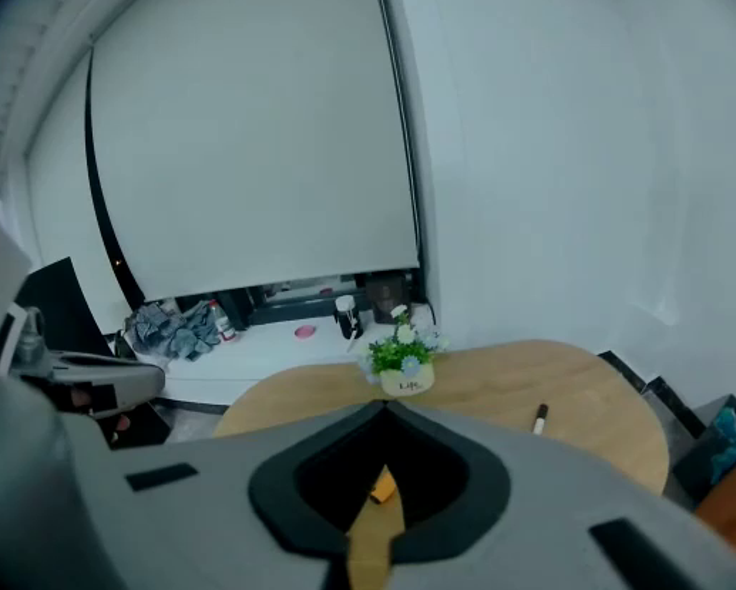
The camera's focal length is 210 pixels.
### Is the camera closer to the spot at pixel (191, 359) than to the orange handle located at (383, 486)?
no

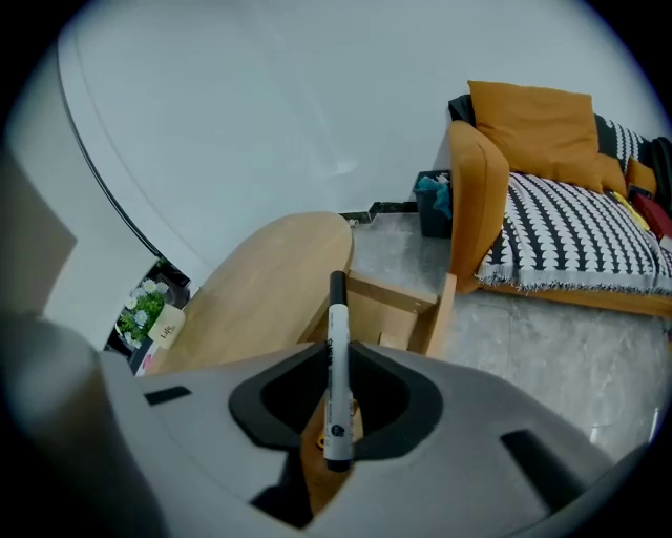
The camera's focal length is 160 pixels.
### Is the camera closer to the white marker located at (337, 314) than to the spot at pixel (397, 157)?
yes

